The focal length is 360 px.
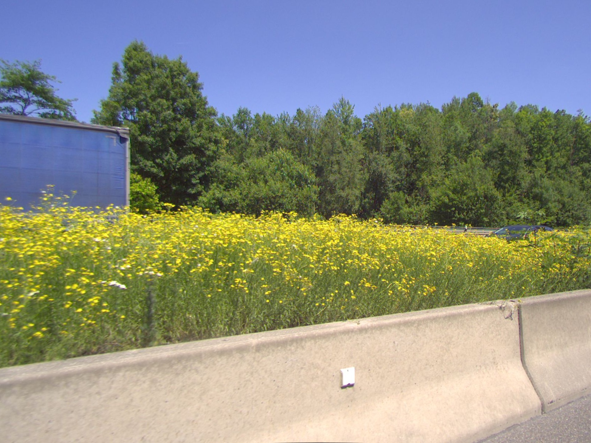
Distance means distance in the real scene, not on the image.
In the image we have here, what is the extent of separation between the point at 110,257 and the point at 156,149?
33.9 ft

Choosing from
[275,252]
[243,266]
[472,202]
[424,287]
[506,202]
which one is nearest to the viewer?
[243,266]

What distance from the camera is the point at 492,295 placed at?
10.3 ft

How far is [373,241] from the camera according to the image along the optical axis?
3.24 m

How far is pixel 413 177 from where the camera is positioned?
54624 mm

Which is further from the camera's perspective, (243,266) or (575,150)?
(575,150)

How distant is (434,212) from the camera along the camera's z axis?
4624cm

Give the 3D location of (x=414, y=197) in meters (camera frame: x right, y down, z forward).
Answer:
(16.75, -3.22, 49.84)

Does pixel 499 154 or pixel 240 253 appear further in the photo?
pixel 499 154

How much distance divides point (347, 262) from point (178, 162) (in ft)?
34.2

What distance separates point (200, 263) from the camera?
259cm

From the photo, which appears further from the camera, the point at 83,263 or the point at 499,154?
the point at 499,154

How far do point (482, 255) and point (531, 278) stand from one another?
631mm

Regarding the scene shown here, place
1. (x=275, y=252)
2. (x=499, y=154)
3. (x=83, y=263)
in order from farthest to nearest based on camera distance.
(x=499, y=154), (x=275, y=252), (x=83, y=263)

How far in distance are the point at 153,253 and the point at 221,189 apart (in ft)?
73.6

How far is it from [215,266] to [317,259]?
28.1 inches

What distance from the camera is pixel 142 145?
38.6ft

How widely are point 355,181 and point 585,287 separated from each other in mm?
54819

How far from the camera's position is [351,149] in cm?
4879

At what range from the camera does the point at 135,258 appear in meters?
2.29

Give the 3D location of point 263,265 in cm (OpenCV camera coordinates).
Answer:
(-22, 30, 256)

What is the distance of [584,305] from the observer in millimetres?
3468

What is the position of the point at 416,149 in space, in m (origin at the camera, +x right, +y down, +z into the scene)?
(18.50, -10.50, 54.36)
